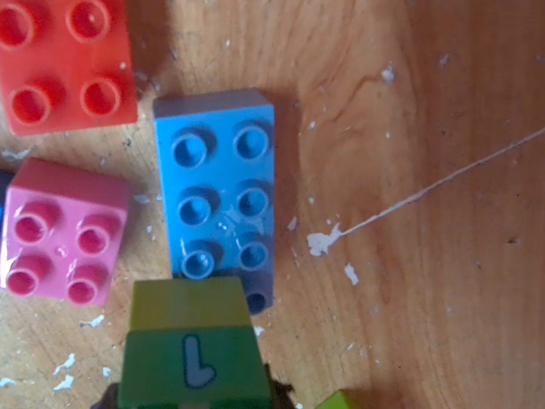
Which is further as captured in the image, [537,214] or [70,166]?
[537,214]

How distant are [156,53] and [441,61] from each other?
89mm

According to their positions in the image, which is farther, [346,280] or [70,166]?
[346,280]

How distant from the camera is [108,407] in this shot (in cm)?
8.1

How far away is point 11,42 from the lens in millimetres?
74

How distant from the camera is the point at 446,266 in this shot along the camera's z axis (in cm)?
17.4

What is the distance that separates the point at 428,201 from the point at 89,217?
0.119 m

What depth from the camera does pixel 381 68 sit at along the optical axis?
0.129m

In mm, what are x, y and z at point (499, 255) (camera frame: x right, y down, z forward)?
(88, 18, 180)

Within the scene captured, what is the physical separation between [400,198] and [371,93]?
40 mm

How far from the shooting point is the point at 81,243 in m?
0.098

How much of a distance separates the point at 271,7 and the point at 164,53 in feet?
0.107

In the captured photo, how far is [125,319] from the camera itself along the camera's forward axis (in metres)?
0.140

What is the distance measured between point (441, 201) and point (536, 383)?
0.412 ft

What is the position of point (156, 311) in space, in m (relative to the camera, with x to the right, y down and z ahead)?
(-0.030, 0.025, 0.098)

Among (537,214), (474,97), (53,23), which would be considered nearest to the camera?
(53,23)

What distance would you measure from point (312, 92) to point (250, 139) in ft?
0.105

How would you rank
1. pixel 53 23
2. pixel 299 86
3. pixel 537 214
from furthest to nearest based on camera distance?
1. pixel 537 214
2. pixel 299 86
3. pixel 53 23

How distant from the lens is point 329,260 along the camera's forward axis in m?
0.155

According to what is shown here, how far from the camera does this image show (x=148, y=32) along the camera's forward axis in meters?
0.102

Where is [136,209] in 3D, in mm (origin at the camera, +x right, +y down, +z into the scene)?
(-45, 1, 123)

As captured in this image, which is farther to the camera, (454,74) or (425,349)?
(425,349)

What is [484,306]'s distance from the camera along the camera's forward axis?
0.625 feet
